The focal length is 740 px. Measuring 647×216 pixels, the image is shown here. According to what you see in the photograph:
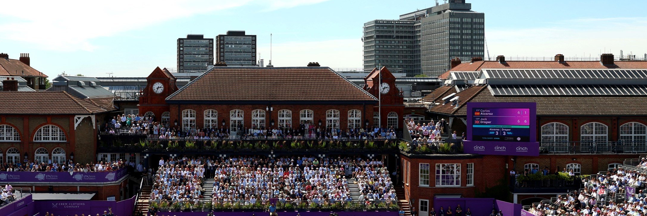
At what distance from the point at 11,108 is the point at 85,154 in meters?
6.48

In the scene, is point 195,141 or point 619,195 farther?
point 195,141

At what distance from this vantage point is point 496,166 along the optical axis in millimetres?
51430

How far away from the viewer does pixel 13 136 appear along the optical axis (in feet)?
172

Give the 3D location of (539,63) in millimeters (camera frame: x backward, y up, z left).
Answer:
(-78213, 4523, -22226)

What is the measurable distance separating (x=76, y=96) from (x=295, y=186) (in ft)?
94.4

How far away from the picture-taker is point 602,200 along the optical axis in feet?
146

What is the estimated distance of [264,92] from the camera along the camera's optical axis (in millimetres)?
57161

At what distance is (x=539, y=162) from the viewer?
52558 mm

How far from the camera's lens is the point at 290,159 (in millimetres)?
53419

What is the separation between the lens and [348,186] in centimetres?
5079

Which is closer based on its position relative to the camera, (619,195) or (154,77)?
(619,195)

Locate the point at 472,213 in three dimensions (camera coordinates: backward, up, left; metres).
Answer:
(-50.01, -7.05, -9.89)

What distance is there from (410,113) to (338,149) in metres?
12.7

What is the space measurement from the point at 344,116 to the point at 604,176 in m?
18.6

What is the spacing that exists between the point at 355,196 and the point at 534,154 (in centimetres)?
1222

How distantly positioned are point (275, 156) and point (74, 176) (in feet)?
46.8

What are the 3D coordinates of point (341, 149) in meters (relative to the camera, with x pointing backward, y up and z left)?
(-53.56, -3.01, -1.27)

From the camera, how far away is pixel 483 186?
168ft

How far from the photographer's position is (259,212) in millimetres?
46966
